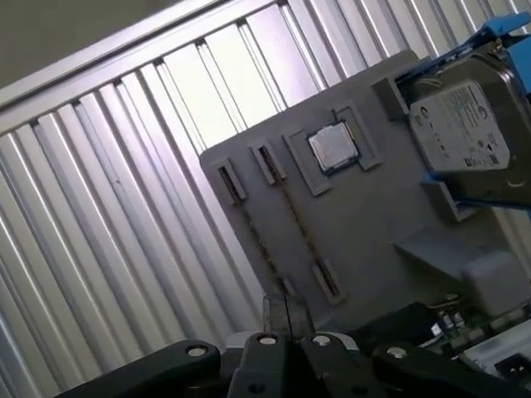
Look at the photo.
1. open gripper how much for the square silver chip near <333, 145> in mm? Roughly is fine.
33 millimeters.
2. Along the viewing direction, how far away is the square silver chip near <333, 145> in mm? Roughly is fine.
360 millimeters.
